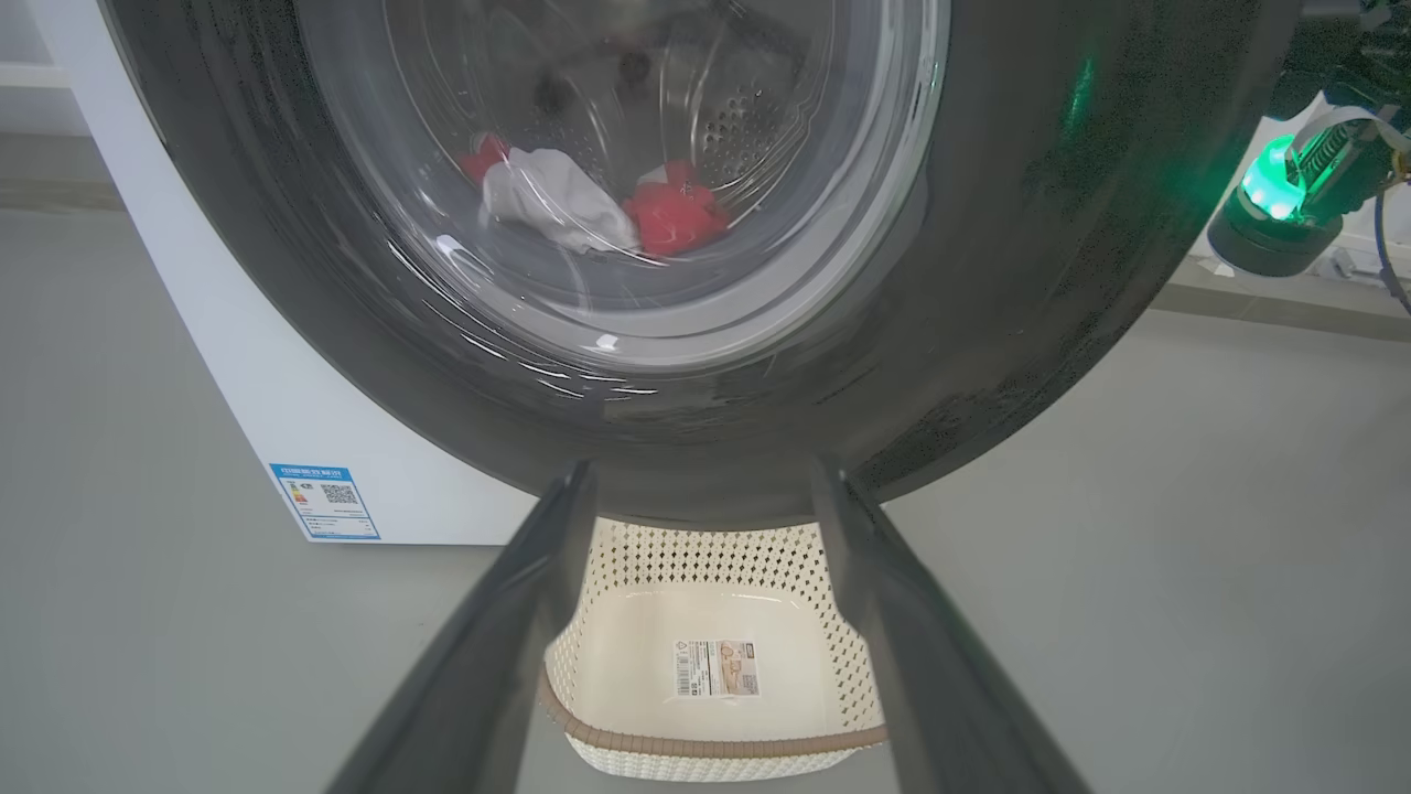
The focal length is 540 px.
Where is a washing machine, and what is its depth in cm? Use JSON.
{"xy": [252, 387], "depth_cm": 41.1}
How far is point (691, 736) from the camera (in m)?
0.48
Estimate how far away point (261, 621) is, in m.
0.50
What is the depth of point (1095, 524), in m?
0.75
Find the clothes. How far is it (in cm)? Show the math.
Position in the image: (671, 216)
Opposite edges: (639, 232), (708, 190)
Size in pixels = √((708 − 639)² + (232 − 190)²) = 81 px
Actual size ≈ 6.5 cm
Distance = focal length × actual size ÷ size in pixels = 540 × 6.5 ÷ 81 = 43.3 cm
